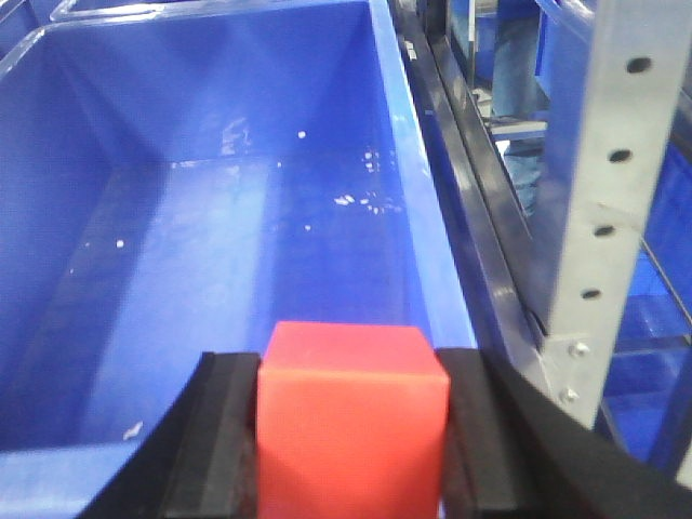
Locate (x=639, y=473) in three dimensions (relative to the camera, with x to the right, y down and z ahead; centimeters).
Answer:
(4.1, 3.2, 7.5)

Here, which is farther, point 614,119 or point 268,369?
point 614,119

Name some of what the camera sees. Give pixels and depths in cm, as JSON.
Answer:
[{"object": "red block", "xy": [353, 416], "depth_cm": 9.6}]

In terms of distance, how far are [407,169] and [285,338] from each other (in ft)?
0.681

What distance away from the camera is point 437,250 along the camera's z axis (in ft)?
0.848

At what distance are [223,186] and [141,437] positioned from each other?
287 mm

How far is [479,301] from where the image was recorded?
44.1cm

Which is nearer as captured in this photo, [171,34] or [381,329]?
[381,329]

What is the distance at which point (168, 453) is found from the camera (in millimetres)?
83

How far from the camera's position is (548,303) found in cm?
35.8

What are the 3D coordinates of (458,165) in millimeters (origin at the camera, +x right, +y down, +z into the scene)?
(119, -80, 561)

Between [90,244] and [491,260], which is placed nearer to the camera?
[491,260]

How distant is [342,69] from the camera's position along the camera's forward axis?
56.1 centimetres

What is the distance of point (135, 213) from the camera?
56.7cm

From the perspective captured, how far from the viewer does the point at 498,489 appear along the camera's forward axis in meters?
0.088

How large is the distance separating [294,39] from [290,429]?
50.5 centimetres

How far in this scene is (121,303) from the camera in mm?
477

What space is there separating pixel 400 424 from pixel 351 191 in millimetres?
476
